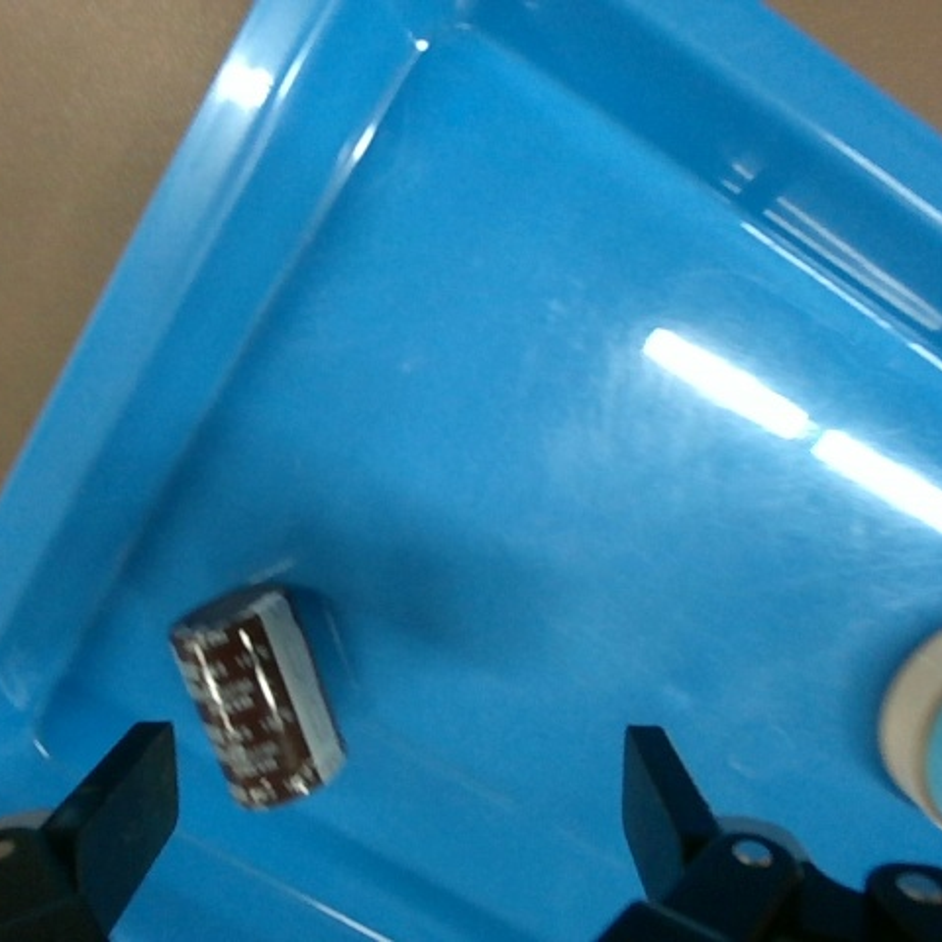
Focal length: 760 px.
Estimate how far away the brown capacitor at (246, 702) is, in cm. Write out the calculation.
Actual span ≈ 2.8 cm
Opposite edges: (202, 720), (317, 675)
Apparent span = sqrt((317 - 202)^2 + (720 - 675)^2) = 123 px
Depth = focal length * actual span / apparent span = 760 * 2.8 / 123 = 17.3 cm
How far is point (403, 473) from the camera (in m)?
0.19
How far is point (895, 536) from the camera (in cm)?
19.2
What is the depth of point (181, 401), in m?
0.18
